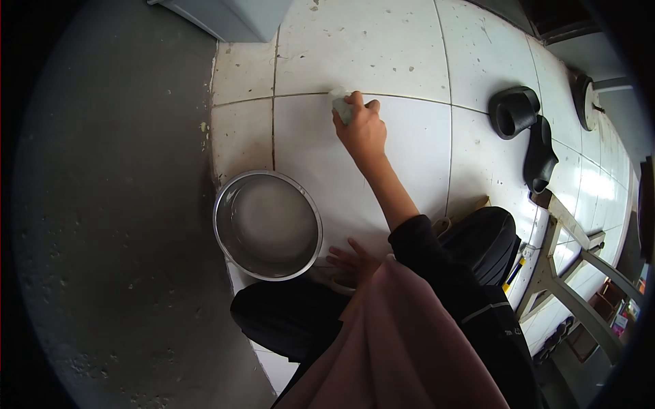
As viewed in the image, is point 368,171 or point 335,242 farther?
point 335,242

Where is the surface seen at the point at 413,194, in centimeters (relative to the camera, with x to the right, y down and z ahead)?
(17.9, -3.4, 44.6)

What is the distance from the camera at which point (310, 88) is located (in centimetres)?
38.7

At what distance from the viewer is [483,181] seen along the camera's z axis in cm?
42.8

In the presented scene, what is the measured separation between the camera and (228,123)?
1.329ft

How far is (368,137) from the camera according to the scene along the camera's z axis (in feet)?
1.016

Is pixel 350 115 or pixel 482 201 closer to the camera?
pixel 350 115

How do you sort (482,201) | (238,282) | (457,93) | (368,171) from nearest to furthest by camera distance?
(368,171) → (457,93) → (482,201) → (238,282)

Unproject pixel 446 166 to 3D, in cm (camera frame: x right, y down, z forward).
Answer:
(25.9, -10.0, 42.4)

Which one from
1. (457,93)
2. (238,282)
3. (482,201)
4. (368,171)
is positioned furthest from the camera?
(238,282)

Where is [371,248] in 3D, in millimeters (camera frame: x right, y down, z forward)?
(89, 87, 473)

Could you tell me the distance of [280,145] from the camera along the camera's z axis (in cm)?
42.7

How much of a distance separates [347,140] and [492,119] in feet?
1.269

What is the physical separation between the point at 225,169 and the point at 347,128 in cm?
29.9

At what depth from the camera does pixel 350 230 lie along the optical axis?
473mm

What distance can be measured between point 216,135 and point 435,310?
52.1 centimetres

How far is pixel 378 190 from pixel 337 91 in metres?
0.210

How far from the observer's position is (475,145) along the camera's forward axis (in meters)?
0.406

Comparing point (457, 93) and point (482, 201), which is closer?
point (457, 93)

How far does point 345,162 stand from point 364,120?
141 millimetres

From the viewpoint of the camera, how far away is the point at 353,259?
0.479 m

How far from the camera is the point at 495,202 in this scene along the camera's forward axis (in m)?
0.436

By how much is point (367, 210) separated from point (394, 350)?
1.076 ft
